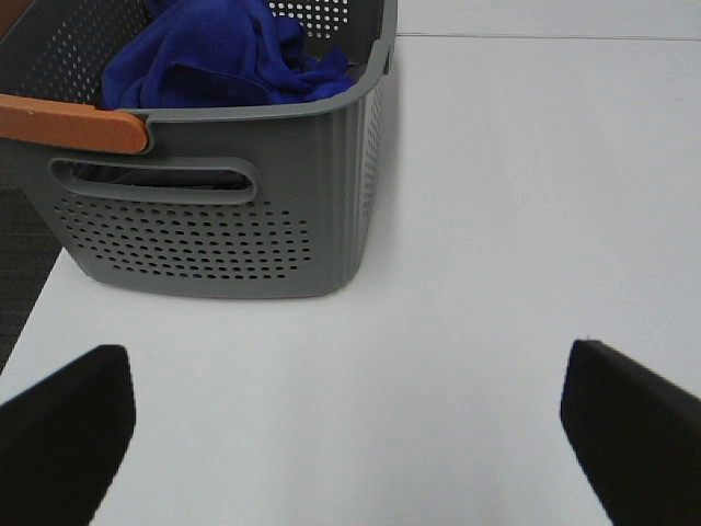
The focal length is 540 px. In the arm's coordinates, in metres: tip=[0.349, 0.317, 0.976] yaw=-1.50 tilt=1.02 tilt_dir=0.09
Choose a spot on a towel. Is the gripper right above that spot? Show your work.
Towel: pixel (220, 54)
Spot straight below the gripper: below the picture
Offset right in the picture ~ -0.117 m
Offset up in the picture ~ 0.379 m
Picture right, in the arm's axes = (cos(yaw), sin(yaw)) = (cos(-1.50), sin(-1.50)) = (0.071, -0.997)
Picture up, in the arm's axes = (-sin(yaw), cos(yaw)) = (0.997, 0.071)
Move = offset right * picture right + offset up * picture up = -0.117 * (0.071, -0.997) + 0.379 * (0.997, 0.071) = (0.370, 0.144) m
Target = tip + move = (0.349, 0.317) + (0.370, 0.144) = (0.719, 0.461) m
Length of the move = sqrt(0.370**2 + 0.144**2) = 0.397 m
Lined up (within 0.02 m)? 0.397 >= 0.02, so no
